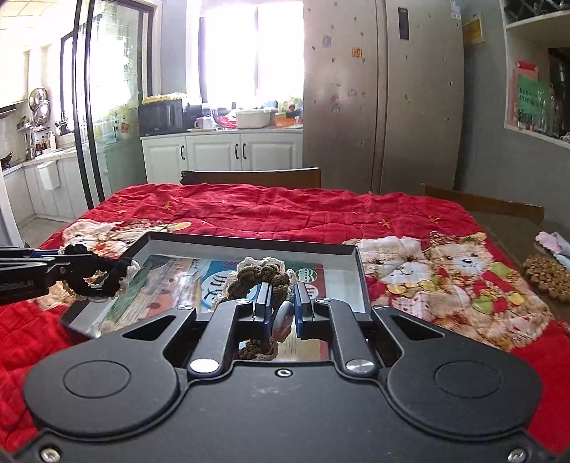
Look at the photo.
Q1. Find the real distance, not the image one, between the spot at pixel (456, 355) and the spot at pixel (388, 185).
A) 1.01 m
B) 1.46 m
A1. B

Q2. How much distance lies between the spot at pixel (132, 65) and the spot at pixel (274, 158), point to point?
A) 2.27 m
B) 1.57 m
C) 1.09 m
D) 3.27 m
A2. B

Q3. is the spot at pixel (141, 337) behind the spot at pixel (189, 217) depth-wise
A) No
B) Yes
A3. A

Q4. what is distance of the spot at pixel (60, 179) to the camera
A) 0.42 m
B) 0.92 m
C) 2.02 m
A4. C

Q5. Next: the spot at pixel (456, 355) or the spot at pixel (388, 185), which is closer to the camera?
A) the spot at pixel (456, 355)
B) the spot at pixel (388, 185)
A5. A

